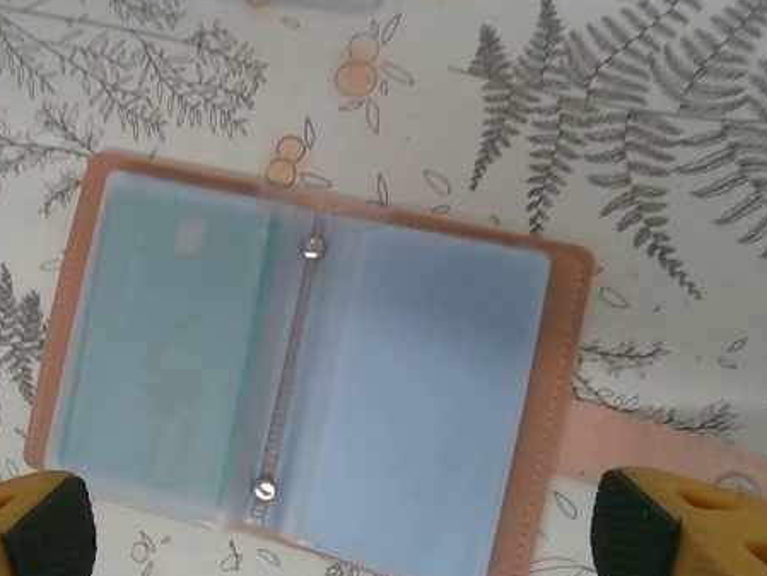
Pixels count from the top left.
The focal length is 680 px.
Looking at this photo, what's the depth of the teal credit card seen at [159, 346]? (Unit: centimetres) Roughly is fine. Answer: 20 centimetres from the camera.
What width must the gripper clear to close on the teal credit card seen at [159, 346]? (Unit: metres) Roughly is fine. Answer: 0.06 metres, roughly.
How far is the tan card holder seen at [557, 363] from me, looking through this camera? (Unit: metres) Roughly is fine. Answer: I'd estimate 0.19 metres.
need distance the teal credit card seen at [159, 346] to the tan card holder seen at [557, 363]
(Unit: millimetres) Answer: They're about 116 millimetres apart.
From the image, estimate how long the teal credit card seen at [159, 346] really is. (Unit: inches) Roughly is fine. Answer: Somewhere around 4 inches.
